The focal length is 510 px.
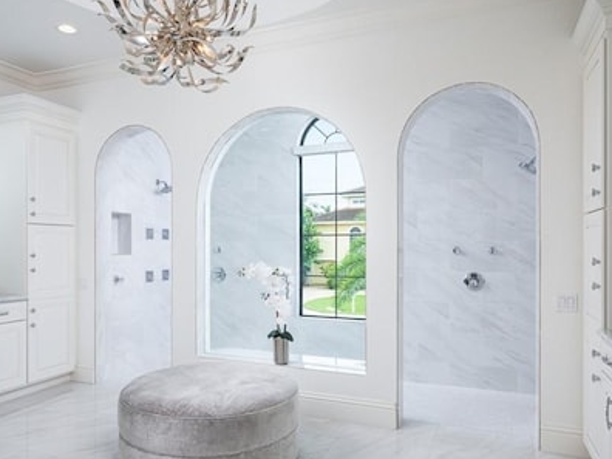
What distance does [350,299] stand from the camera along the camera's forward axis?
6052mm

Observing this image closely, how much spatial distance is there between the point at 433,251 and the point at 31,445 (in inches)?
145

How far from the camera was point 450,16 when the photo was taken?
351 centimetres

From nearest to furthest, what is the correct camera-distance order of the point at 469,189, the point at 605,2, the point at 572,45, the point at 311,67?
1. the point at 605,2
2. the point at 572,45
3. the point at 311,67
4. the point at 469,189

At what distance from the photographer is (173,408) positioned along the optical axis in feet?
8.70

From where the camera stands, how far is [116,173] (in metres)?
4.98

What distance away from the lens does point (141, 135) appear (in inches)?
205

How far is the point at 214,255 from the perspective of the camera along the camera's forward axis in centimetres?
655

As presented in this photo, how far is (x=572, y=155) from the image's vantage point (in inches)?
129

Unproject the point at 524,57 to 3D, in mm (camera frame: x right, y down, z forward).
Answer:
(1409, -1112, 3356)

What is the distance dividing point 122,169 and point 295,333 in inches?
108

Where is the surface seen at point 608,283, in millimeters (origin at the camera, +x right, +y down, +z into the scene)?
(1510, 271, 2632)

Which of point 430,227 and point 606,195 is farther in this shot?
point 430,227

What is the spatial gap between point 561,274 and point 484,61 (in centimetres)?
147

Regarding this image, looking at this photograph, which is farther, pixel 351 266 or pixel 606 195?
pixel 351 266

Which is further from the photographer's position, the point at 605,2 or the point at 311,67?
the point at 311,67

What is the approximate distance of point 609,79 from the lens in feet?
8.63

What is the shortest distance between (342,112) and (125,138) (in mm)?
2210

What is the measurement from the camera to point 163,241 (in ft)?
18.9

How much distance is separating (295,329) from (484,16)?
3.95 metres

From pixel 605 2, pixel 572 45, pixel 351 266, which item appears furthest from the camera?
pixel 351 266

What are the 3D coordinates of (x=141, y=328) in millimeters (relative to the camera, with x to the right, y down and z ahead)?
(-1772, 1060, 5356)

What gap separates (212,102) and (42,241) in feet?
6.40
